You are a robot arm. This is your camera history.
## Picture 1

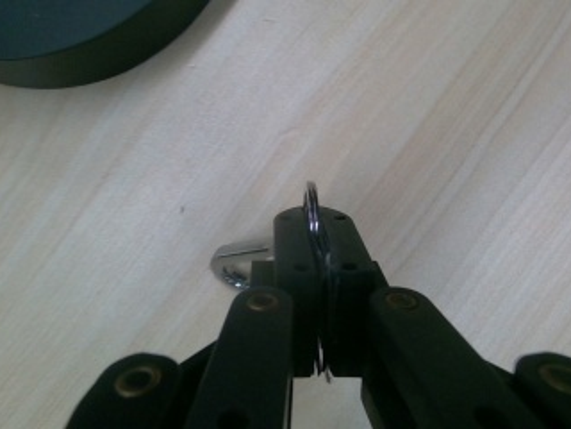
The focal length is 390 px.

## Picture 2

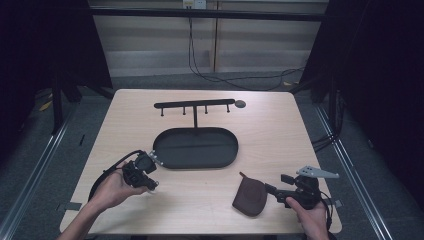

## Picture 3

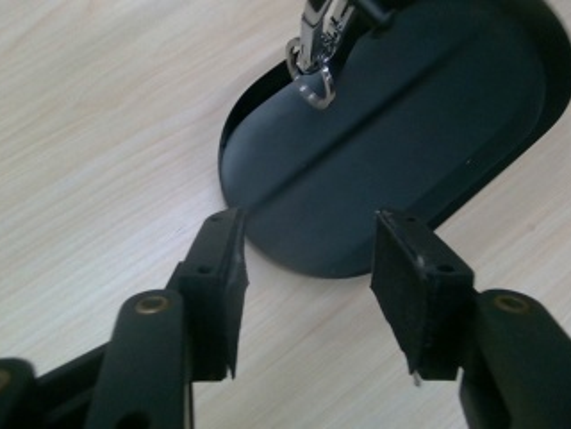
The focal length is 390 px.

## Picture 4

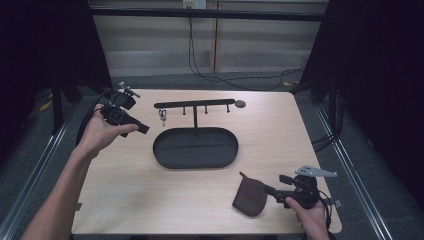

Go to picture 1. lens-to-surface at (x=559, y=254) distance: 16 cm
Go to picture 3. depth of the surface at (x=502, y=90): 32 cm
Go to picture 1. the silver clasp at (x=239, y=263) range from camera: 15 cm
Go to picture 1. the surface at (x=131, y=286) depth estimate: 15 cm
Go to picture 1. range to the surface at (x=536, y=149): 16 cm
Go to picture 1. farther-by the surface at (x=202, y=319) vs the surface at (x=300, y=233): 5 cm
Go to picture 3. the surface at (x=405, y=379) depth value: 27 cm
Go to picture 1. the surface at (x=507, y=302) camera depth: 16 cm
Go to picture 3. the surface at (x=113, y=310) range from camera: 25 cm
